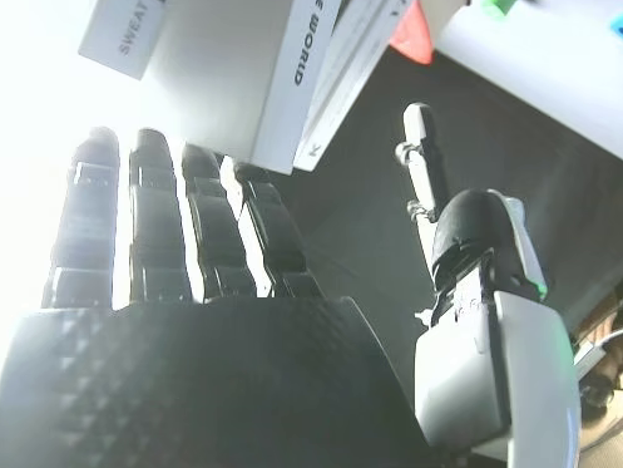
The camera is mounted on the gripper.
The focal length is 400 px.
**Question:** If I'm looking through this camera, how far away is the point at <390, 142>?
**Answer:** 90.1 centimeters

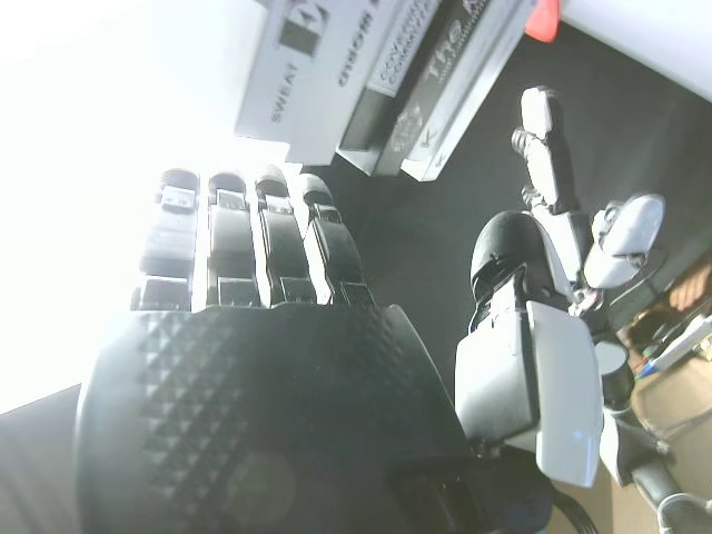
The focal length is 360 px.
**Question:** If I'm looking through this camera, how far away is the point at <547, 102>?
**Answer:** 28.4 centimeters

